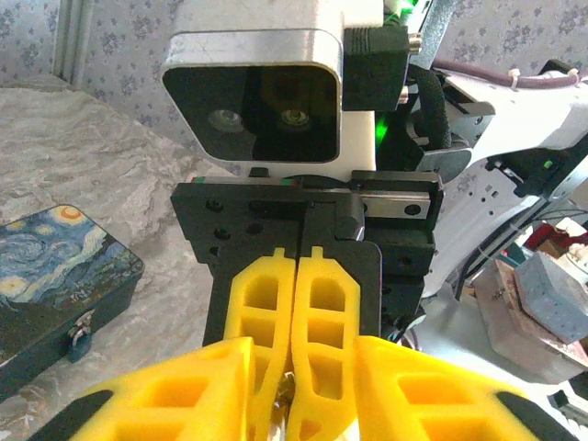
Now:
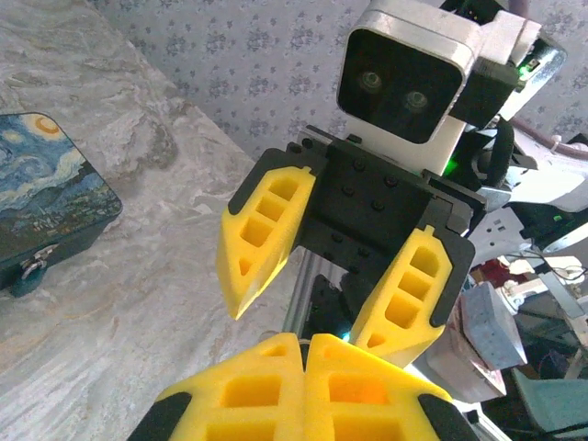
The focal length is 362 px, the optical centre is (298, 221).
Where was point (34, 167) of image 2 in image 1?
[65, 250]
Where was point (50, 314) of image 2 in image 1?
[103, 372]
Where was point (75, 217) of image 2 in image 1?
[104, 283]
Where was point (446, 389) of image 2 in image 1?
[522, 374]
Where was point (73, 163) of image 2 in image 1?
[96, 239]
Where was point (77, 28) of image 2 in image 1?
[90, 124]
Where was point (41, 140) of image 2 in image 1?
[68, 226]
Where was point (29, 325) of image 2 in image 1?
[87, 384]
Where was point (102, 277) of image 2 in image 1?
[143, 331]
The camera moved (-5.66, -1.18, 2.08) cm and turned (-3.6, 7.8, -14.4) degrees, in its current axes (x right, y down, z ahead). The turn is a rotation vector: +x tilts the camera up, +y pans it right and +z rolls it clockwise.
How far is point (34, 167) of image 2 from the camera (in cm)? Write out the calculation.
In image 1: (65, 250)
Lens distortion: small
Corrected for the turn = (65, 250) rotated by (3.6, -7.8, 14.4) degrees = (-9, 157)
Parallax in x = -9 - 34 = -43 px
Pixels from centre = -9 - 298 = -307 px
Depth = (focal length * move right - pixels from centre * move ahead) / parallax = (362 * (-5.66) - (-307) * 2.08) / (-43) = (-2048.92 - (-638.56)) / (-43) = -1410.36 / (-43) = 32.8 cm
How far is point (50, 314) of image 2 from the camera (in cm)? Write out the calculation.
In image 1: (103, 372)
Lens distortion: small
Corrected for the turn = (103, 372) rotated by (3.6, -7.8, 14.4) degrees = (7, 296)
Parallax in x = 7 - 50 = -43 px
Pixels from centre = 7 - 298 = -291 px
Depth = (focal length * move right - pixels from centre * move ahead) / parallax = (362 * (-5.66) - (-291) * 2.08) / (-43) = (-2048.92 - (-605.28)) / (-43) = -1443.64 / (-43) = 33.6 cm
